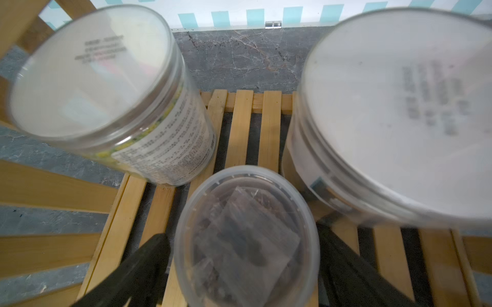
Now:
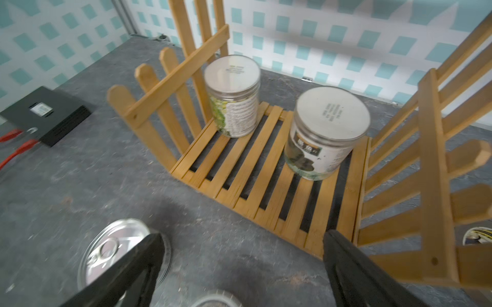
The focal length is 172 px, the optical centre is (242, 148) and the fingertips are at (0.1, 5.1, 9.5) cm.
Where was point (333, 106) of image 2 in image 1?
[420, 73]
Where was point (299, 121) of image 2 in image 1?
[327, 153]
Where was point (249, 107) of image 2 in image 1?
[182, 130]
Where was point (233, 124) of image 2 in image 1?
[165, 173]
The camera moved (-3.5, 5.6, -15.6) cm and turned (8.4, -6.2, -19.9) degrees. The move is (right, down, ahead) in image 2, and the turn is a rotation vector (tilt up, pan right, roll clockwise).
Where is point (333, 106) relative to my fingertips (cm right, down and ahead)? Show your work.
Match in image 1: (420, 73)
Lens distortion: small
Without the rotation = (420, 73) rotated by (-8.4, 6.2, 19.9) degrees = (470, 167)
Parallax in x = 470 - 333 = 137 px
Pixels from centre = 470 - 242 = 228 px
Depth = (focal length * move right - pixels from centre * move ahead) / parallax = (172 * (-3.5) - 228 * (-15.6)) / 137 = (-602 - (-3556.8)) / 137 = 2954.8 / 137 = 21.6 cm
Right of the camera ~ 11.5 cm
Down from the camera ~ -4.9 cm
From the fingertips = (right, down, depth) - fingertips = (11.5, -4.9, 21.6) - (0.1, 5.1, 9.5) = (11.4, -10.0, 12.1) cm
Between the fingers? no
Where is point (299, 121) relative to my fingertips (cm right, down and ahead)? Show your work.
Match in image 1: (327, 153)
Lens distortion: small
Without the rotation = (327, 153) rotated by (-8.4, 6.2, 19.9) degrees = (342, 214)
Parallax in y = 214 - 121 = 93 px
Pixels from centre = 214 - 148 = 66 px
Depth = (focal length * move down - pixels from centre * move ahead) / parallax = (172 * 5.6 - 66 * (-15.6)) / 93 = (963.2 - (-1029.6)) / 93 = 1992.8 / 93 = 21.4 cm
Right of the camera ~ 7.2 cm
Down from the camera ~ -3.1 cm
From the fingertips = (right, down, depth) - fingertips = (7.2, -3.1, 21.4) - (0.1, 5.1, 9.5) = (7.1, -8.2, 11.9) cm
Between the fingers? no
